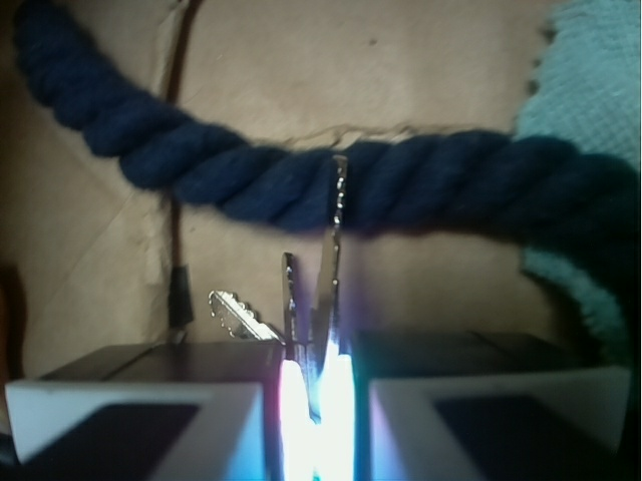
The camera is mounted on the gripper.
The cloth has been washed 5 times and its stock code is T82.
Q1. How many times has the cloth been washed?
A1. 5 times

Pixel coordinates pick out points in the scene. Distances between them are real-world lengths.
Q2. Can you measure the spot at (459,306) to the spot at (567,119)?
A2. 46 millimetres

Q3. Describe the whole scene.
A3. A thick, dark blue twisted rope curves across a brown, cardboard-like surface, with a teal cloth at the right. Below the rope, some shiny metal keys are at the tips of a gripper's two jaws. The scene is dim apart from a bright glow between the jaws.

Q4. I'd like the distance from the camera to the spot at (297,62).
A4. 72 millimetres

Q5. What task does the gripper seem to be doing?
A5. It seems to be picking up or holding some metal keys.

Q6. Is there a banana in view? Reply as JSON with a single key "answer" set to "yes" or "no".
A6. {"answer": "no"}

